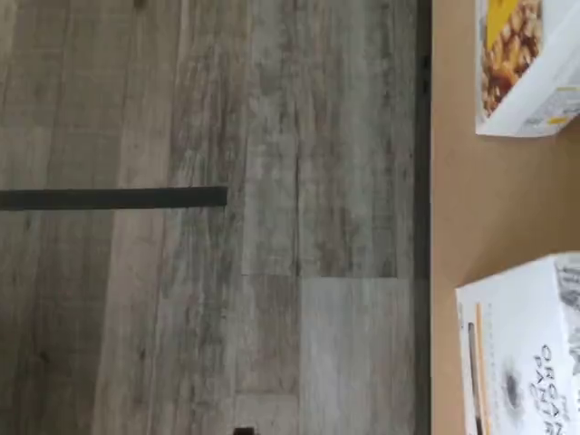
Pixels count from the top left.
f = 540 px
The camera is 41 centimeters above the table.
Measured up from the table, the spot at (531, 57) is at 11 centimeters.
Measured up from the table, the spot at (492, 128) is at 2 centimeters.
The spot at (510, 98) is 7 centimeters above the table.
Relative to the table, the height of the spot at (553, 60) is 12 centimeters.
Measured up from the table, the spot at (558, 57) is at 12 centimeters.
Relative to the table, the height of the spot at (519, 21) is 11 centimeters.
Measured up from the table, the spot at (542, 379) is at 16 centimeters.
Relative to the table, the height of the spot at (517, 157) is 0 centimeters.
